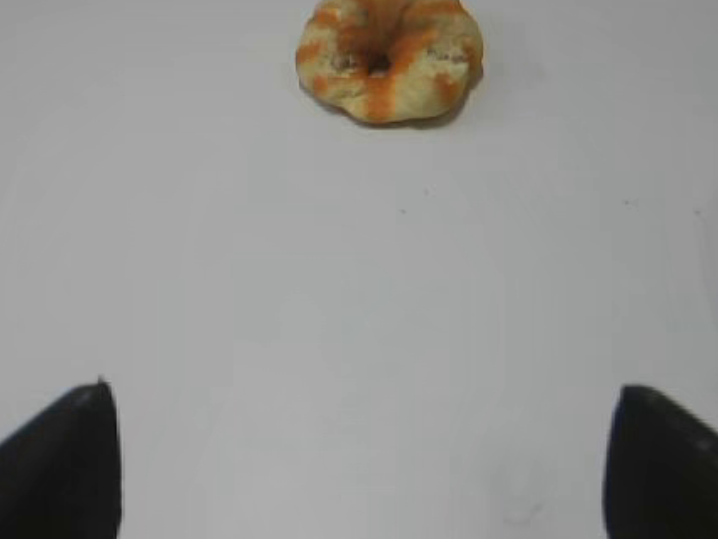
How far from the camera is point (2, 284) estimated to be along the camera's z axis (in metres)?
0.413

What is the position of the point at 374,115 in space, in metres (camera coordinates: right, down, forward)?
(0.009, -0.091, 0.485)

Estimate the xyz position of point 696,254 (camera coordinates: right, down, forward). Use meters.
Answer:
(0.177, -0.008, 0.439)

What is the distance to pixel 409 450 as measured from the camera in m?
0.370

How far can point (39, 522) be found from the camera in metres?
0.095

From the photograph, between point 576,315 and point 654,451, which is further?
point 576,315

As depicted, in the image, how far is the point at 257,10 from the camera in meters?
0.550

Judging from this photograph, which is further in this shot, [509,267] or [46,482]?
[509,267]

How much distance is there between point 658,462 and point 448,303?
1.029ft

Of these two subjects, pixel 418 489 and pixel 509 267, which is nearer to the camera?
pixel 418 489

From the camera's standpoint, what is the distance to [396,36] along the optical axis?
1.627ft

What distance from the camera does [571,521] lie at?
1.164 feet

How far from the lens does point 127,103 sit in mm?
492

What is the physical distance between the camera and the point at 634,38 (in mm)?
545

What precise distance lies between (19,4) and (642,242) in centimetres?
42.3

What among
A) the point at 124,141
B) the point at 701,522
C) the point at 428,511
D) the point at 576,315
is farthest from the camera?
the point at 124,141

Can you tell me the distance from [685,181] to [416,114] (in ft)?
0.511

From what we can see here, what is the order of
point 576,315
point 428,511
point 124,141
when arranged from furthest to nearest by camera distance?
point 124,141 → point 576,315 → point 428,511

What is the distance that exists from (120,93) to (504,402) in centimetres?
29.2

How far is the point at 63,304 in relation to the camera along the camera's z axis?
0.407 m

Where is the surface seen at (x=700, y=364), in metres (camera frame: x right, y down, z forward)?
(0.162, 0.045, 0.402)

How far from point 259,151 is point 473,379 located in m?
0.182

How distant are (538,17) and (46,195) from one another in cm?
33.5
